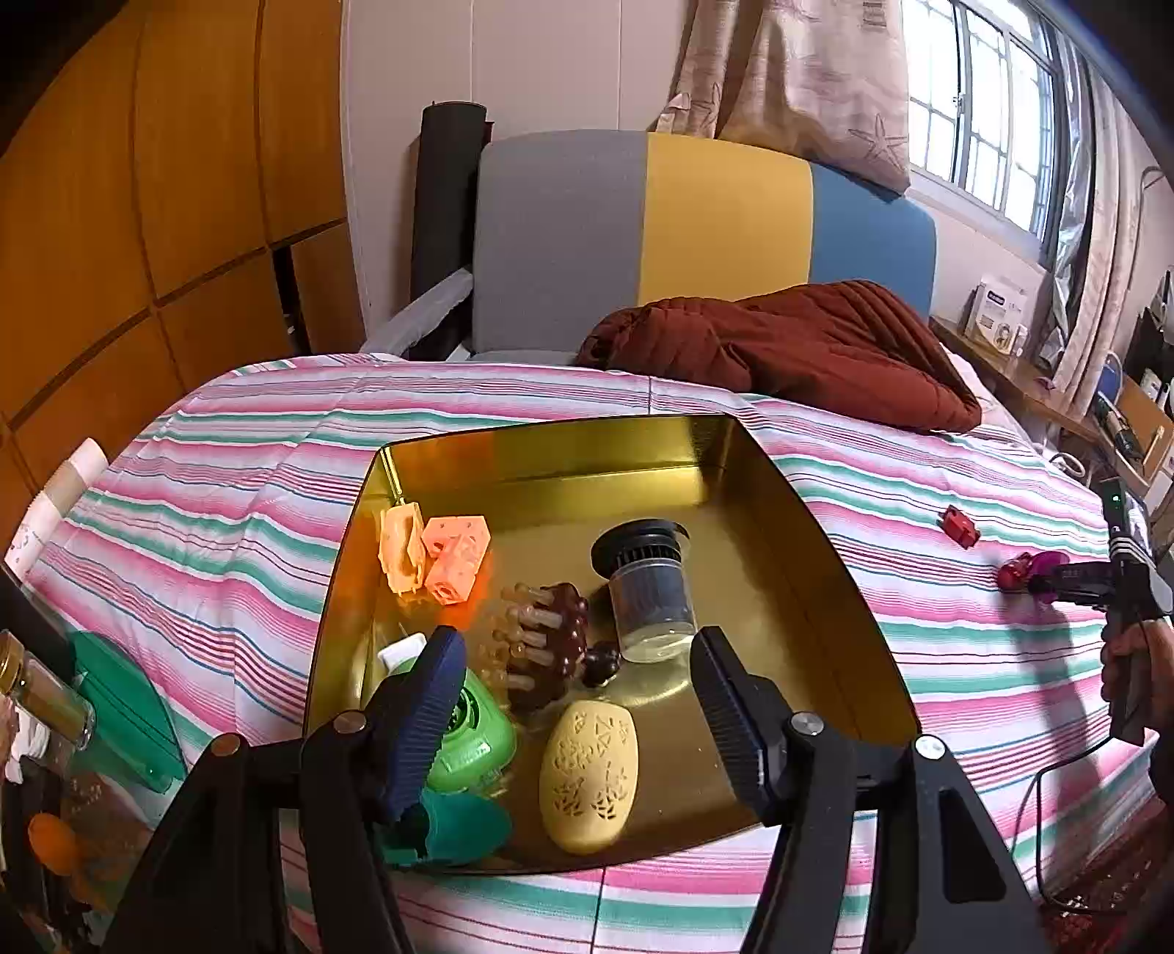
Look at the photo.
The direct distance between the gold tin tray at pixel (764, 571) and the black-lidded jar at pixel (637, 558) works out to 0.11 m.
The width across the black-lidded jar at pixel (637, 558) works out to 0.04 m.
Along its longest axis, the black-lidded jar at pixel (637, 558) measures 0.08 m.
